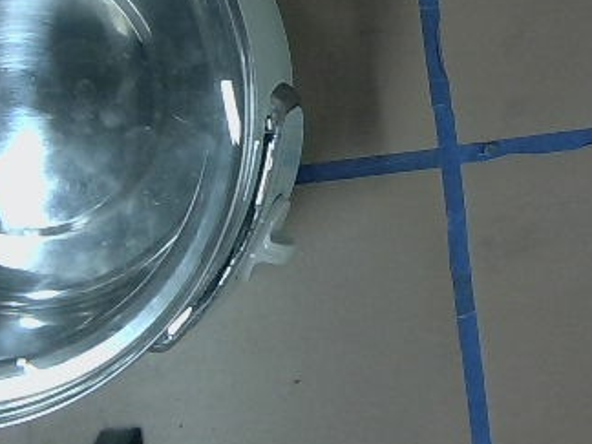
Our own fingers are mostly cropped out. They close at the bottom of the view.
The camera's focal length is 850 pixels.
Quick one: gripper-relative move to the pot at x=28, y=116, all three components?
left 135 mm / up 45 mm / forward 187 mm

